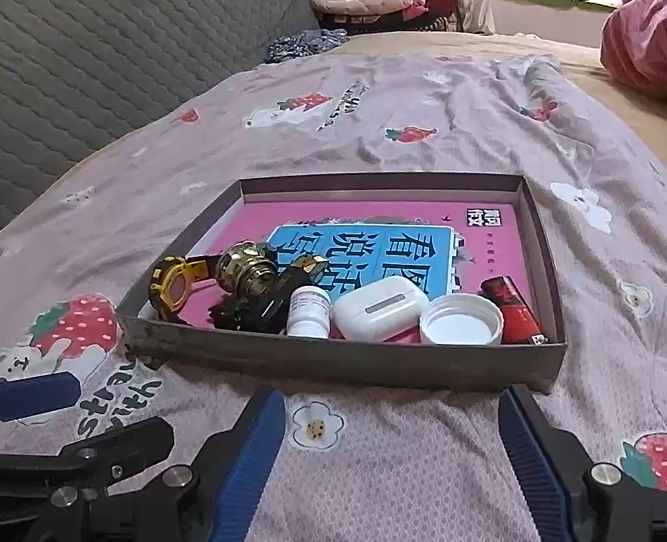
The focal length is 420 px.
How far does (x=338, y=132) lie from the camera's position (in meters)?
0.587

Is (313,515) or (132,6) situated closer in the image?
(313,515)

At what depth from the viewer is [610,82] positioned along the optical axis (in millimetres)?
813

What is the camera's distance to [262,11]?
1312mm

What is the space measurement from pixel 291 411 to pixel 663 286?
0.295 meters

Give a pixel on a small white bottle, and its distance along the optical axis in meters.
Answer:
(309, 313), 0.251 meters

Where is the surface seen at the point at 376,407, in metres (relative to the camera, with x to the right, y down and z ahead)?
(0.024, 0.079, 0.231)

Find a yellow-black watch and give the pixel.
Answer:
(175, 285)

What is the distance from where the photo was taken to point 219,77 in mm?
1134

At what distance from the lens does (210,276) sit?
33.2 cm

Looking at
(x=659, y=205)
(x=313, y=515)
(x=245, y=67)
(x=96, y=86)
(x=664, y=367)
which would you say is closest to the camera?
(x=313, y=515)

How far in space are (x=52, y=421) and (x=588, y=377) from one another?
1.194ft

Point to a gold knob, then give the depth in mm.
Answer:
(246,269), 290 mm

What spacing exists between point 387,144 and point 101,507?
0.527 metres

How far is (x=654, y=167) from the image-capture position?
43.2cm

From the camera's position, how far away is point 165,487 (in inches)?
2.85

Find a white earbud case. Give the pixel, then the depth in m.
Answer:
(378, 313), 0.249 m

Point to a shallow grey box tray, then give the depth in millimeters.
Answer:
(344, 353), 227 millimeters

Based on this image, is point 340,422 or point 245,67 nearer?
point 340,422

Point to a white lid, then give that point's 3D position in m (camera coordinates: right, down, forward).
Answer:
[461, 323], at (0.078, 0.032, 0.245)

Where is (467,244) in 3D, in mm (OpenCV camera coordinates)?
(111, -23, 330)

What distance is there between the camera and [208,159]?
58.1 centimetres

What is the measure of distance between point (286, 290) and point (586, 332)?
201 mm
